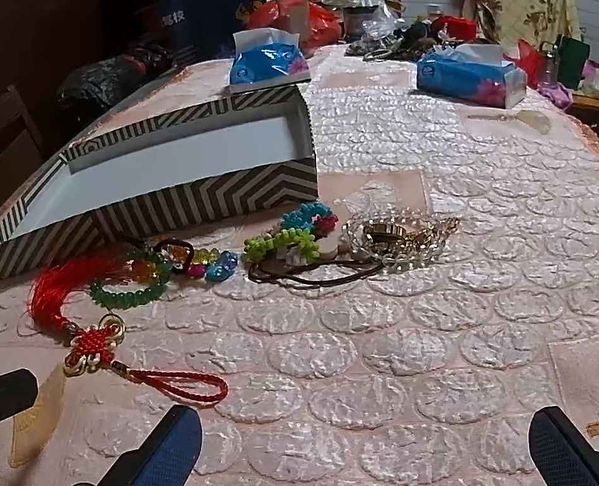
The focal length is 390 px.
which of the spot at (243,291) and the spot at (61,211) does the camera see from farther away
the spot at (61,211)

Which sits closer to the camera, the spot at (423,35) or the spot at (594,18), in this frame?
the spot at (423,35)

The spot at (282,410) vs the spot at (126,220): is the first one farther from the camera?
no

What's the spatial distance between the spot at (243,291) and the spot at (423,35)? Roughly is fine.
69 cm

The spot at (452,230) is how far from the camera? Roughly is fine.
25 cm

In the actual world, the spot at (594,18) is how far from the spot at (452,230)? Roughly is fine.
343 cm

